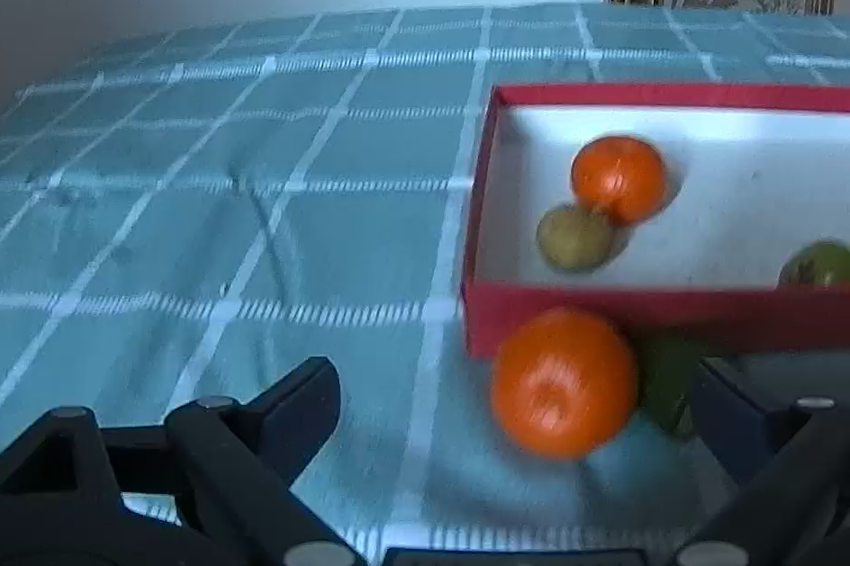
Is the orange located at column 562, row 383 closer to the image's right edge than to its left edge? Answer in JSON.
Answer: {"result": "yes"}
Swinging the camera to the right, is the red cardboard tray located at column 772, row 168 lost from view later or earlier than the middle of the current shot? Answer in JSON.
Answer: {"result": "later"}
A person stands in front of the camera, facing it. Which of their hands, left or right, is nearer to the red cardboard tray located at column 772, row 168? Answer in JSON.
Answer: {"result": "left"}
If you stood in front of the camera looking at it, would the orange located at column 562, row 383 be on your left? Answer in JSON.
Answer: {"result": "yes"}
